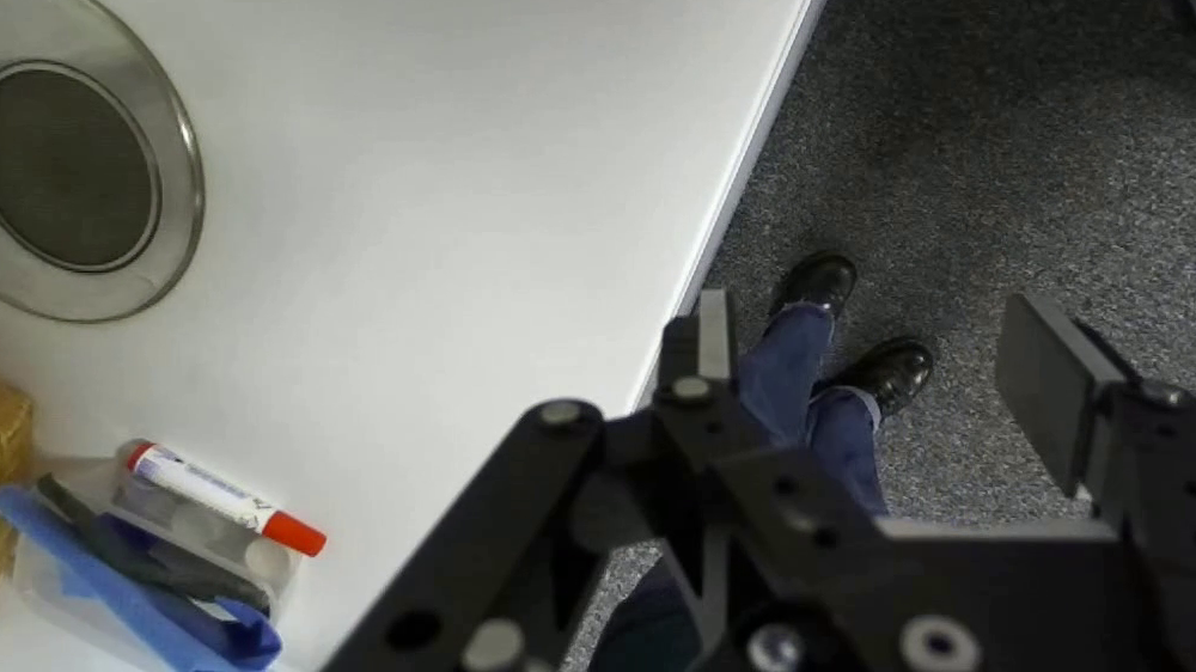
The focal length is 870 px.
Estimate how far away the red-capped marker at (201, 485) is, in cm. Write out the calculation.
Actual span ≈ 13.8 cm
Endpoints: (129, 452), (325, 544)
Span in pixels = √((325 − 129)² + (544 − 452)²) = 217 px
Depth = focal length × actual span ÷ span in pixels = 870 × 13.8 ÷ 217 = 55.3 cm
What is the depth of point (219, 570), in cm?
55.3
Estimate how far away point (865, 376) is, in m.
1.45
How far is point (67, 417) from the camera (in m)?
0.58
